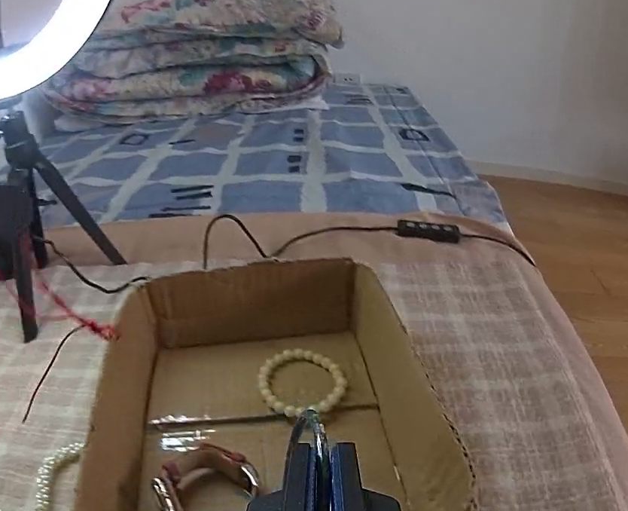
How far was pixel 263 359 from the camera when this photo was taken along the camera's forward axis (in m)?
0.325

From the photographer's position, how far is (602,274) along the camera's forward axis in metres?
1.055

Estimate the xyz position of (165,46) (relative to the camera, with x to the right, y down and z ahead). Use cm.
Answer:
(-34.3, -50.4, 97.8)

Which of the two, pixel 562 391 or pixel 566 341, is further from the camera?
pixel 566 341

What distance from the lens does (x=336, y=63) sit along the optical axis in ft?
4.755

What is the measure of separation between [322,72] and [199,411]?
917 millimetres

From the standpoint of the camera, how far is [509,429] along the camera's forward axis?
0.865ft

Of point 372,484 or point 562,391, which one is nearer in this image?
point 372,484

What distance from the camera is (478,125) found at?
1.526m

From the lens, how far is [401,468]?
0.788ft

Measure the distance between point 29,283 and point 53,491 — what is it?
20.6 centimetres

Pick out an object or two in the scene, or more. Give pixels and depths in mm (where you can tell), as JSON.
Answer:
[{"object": "tripod", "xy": [19, 168], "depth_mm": 351}, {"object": "box", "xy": [249, 292], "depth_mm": 333}, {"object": "cream rope necklace", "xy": [39, 503]}, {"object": "cream bead bracelet", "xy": [302, 383]}, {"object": "brown wristwatch", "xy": [204, 496], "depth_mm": 227}, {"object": "thin dark bangle", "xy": [307, 432]}]

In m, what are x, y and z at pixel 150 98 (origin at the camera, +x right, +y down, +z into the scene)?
(-0.389, -0.393, 1.037)

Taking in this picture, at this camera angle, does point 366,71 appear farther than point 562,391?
Yes

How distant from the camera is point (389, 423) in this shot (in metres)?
0.266

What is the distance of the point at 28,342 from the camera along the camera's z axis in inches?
13.78

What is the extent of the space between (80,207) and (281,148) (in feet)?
1.514

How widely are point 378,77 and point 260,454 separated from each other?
1.430 meters
